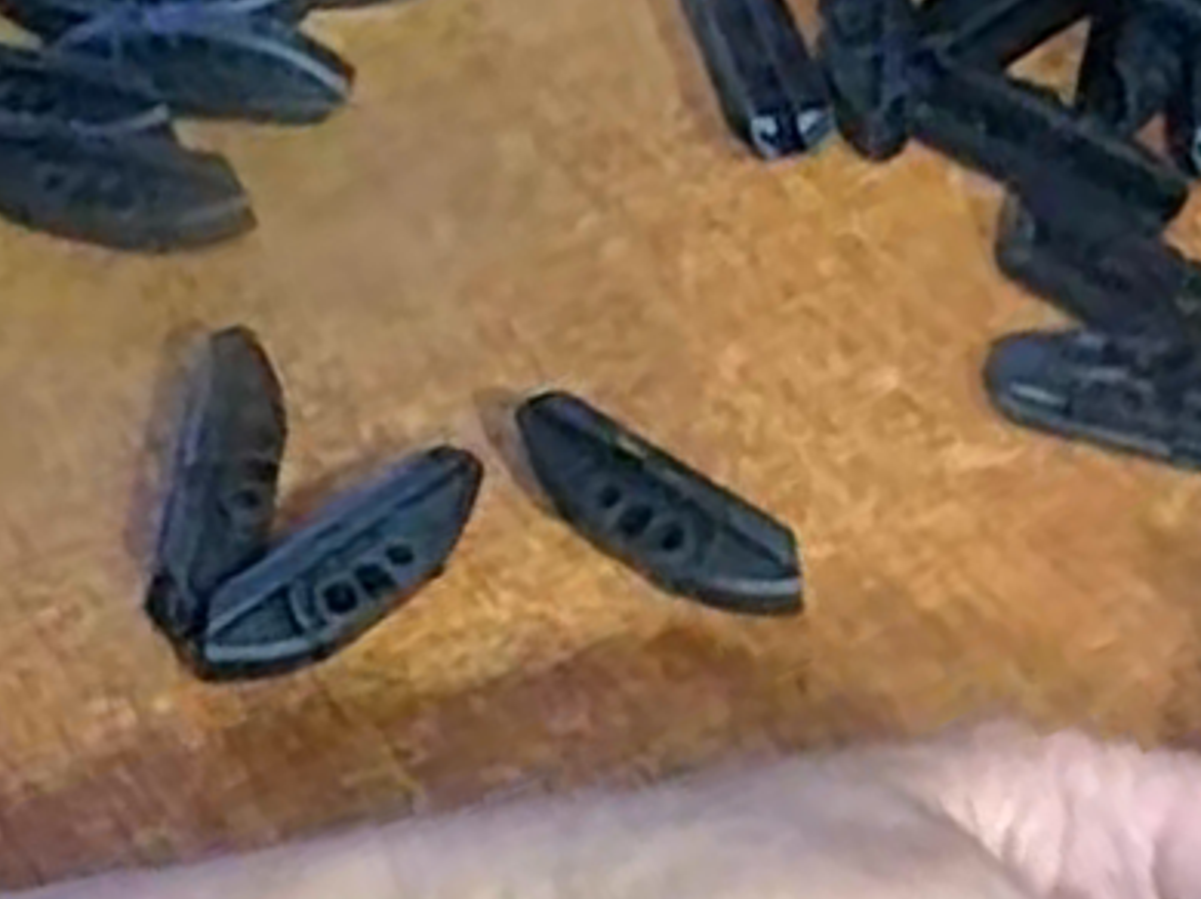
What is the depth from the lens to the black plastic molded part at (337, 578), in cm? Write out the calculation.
Edge pixels: (202, 678), (477, 458)
True size across the line of sight ≈ 7.0 cm
Size in pixels = √((477 - 202)² + (678 - 458)²) = 352 px
Focal length ≈ 2140 px
Depth = focal length × true size / size in pixels = 2140 × 7.0 / 352 = 42.6 cm
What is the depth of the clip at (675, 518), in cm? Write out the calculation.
Edge pixels: (509, 418), (804, 603)
True size across the line of sight ≈ 7.2 cm
Size in pixels = √((804 - 509)² + (603 - 418)²) = 348 px
Depth = focal length × true size / size in pixels = 2140 × 7.2 / 348 = 44.3 cm
